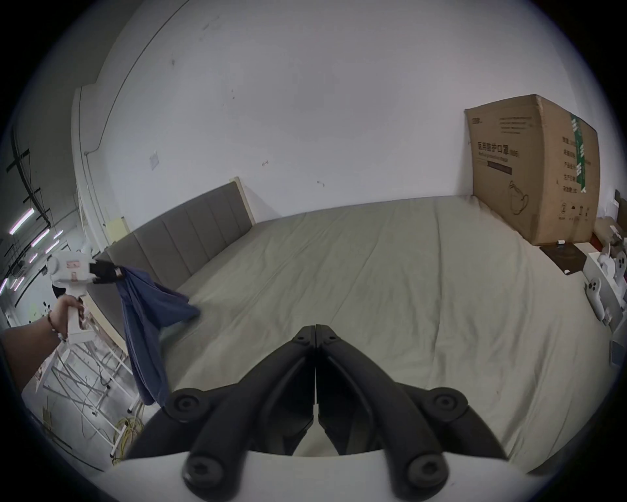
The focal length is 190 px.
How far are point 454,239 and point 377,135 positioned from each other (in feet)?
2.253

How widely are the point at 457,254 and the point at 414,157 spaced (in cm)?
67.6

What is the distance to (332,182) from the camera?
1.059 m

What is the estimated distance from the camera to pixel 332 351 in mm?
79

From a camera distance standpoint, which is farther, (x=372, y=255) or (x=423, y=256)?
(x=372, y=255)

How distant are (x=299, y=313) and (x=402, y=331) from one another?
0.237m

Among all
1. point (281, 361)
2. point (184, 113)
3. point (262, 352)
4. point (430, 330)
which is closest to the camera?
point (281, 361)

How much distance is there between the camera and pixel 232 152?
1125 mm

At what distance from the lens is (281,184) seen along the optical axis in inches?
45.67

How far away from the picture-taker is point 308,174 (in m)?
1.075

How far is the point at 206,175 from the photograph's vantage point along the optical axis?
129.1 centimetres

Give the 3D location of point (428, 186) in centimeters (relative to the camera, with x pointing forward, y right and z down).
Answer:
(88.6, 65.9, -36.9)

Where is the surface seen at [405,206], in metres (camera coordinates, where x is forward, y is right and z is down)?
(0.843, 0.461, -0.225)

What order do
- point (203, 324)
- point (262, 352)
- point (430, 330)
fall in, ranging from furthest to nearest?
point (203, 324) > point (262, 352) > point (430, 330)

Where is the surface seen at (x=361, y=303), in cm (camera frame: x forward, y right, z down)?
(40.0, 10.8, 11.9)

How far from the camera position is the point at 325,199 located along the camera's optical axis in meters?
1.129

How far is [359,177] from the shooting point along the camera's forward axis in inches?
39.25

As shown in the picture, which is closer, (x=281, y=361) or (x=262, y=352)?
(x=281, y=361)

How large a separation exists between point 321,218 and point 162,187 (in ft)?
6.113

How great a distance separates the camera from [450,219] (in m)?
0.611

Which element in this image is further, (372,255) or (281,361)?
(372,255)

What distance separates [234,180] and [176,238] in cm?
62.3

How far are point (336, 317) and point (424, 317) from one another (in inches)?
7.34
